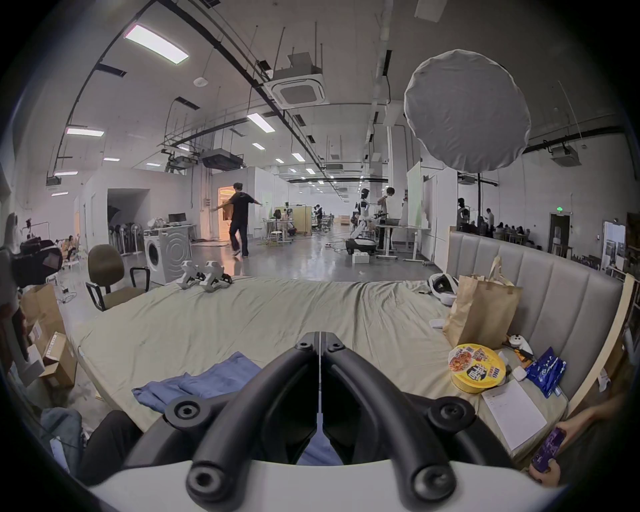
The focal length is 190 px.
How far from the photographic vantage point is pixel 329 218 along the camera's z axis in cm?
709.1

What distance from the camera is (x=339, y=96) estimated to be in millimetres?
4764

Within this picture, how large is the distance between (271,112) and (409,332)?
18.070ft

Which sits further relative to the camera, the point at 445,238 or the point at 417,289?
the point at 445,238

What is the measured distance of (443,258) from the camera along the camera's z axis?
277.0cm

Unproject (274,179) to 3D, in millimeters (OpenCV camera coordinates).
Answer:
(-1916, -3244, 7471)

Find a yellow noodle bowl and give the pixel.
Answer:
[476, 369]

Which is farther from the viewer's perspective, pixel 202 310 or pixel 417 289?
pixel 417 289

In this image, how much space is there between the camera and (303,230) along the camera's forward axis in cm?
723.2

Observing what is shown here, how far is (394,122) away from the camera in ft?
13.333

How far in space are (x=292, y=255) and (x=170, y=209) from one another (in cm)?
547.2

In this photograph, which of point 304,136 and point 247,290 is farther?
point 304,136

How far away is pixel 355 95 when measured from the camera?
15.161 feet

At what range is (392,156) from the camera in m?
5.321

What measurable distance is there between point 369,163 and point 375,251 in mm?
4263

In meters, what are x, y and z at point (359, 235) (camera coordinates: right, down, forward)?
(0.981, -0.515, 4.643)

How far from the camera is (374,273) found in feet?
9.878

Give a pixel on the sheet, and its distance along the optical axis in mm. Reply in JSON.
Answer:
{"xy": [277, 318], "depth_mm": 756}

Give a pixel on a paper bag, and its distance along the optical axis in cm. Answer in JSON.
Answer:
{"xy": [480, 311], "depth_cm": 43.3}

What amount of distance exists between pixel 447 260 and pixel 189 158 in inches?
331.05
